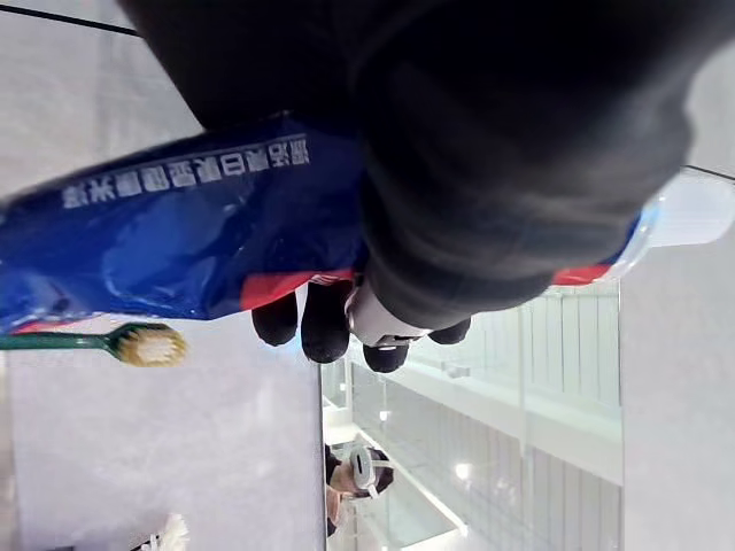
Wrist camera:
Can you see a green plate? no
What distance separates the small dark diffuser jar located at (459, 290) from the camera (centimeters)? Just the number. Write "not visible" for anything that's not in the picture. not visible
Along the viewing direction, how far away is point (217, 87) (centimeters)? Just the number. 6.4
